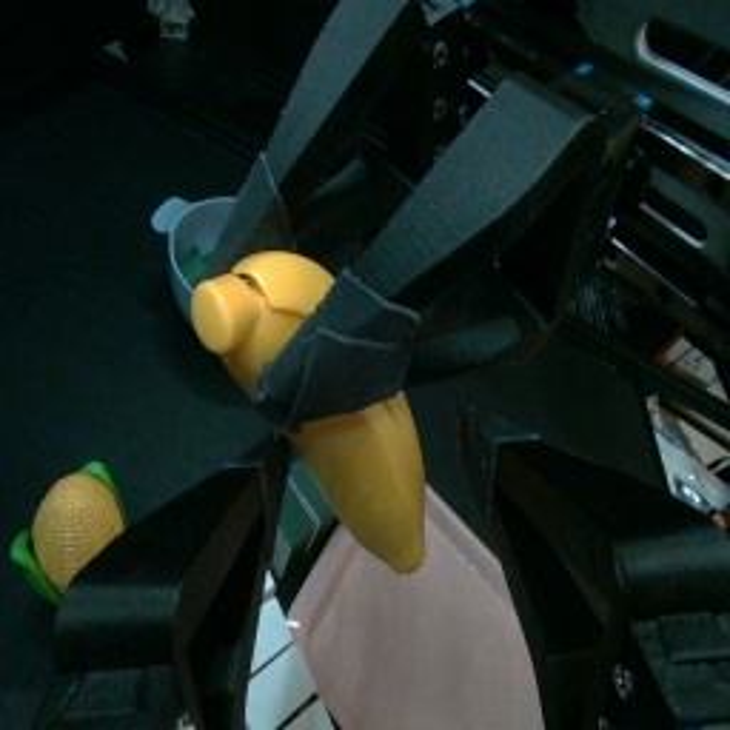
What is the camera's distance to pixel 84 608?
0.069m

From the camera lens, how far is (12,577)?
0.808 feet

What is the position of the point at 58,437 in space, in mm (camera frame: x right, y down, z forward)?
(-205, 35, 295)

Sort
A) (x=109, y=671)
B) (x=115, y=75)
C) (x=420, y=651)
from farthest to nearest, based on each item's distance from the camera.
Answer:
(x=115, y=75) → (x=420, y=651) → (x=109, y=671)

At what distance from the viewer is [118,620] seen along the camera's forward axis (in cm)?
6.9

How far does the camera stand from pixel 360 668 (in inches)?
10.97

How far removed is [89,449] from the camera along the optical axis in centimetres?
29.8

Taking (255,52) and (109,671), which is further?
(255,52)

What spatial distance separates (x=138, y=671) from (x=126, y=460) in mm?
267

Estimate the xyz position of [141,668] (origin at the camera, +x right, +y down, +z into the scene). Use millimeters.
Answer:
(-35, 35, 68)

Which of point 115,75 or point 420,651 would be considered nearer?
point 420,651

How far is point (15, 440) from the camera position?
0.285m

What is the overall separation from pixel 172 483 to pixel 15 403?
112 mm

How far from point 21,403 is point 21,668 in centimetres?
13.3

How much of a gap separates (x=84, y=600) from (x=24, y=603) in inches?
9.20

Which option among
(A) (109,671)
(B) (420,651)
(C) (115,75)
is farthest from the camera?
(C) (115,75)

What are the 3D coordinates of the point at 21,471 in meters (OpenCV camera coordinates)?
(-0.216, 0.049, 0.277)

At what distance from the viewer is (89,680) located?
68 mm

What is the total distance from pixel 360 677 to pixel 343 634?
0.85 inches

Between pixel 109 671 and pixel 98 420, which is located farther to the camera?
pixel 98 420

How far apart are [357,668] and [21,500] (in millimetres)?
220

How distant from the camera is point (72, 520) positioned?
204 mm

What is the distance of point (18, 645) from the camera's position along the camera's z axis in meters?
0.232
